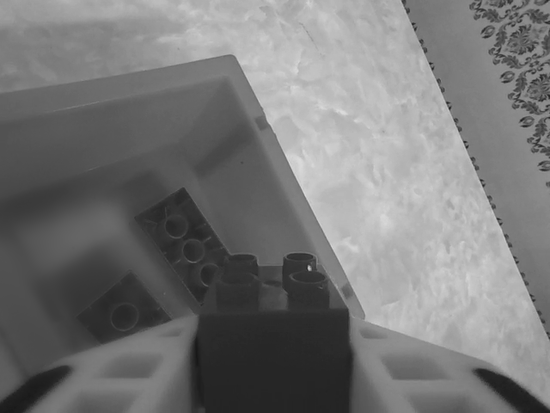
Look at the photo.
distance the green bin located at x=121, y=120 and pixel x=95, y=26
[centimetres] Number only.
10.6
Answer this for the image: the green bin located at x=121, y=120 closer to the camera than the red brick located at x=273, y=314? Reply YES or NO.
NO
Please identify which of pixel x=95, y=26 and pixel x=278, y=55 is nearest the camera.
pixel x=95, y=26
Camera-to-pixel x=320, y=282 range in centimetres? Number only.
7.7
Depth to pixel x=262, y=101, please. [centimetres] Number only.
25.9
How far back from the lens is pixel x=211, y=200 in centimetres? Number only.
20.6
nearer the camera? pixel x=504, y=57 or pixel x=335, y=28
pixel x=335, y=28
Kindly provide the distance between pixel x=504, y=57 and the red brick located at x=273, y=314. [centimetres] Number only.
46.5
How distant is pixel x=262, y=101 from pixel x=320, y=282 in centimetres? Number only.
20.8
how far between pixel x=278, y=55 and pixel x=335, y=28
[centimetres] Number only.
8.6
